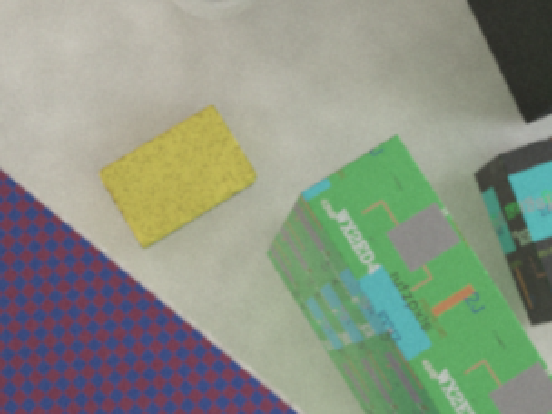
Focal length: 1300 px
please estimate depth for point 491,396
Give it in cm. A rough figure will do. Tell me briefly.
Around 65 centimetres.
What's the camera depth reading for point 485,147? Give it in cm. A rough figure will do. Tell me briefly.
The camera is 95 centimetres from point 485,147.
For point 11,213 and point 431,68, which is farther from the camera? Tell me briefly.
Point 11,213 lies farther out.
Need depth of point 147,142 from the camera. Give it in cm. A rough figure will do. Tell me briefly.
Roughly 91 centimetres.
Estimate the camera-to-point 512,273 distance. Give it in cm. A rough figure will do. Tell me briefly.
I'd estimate 93 centimetres.
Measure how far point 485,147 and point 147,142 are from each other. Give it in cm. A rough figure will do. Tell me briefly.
The distance is about 25 centimetres.
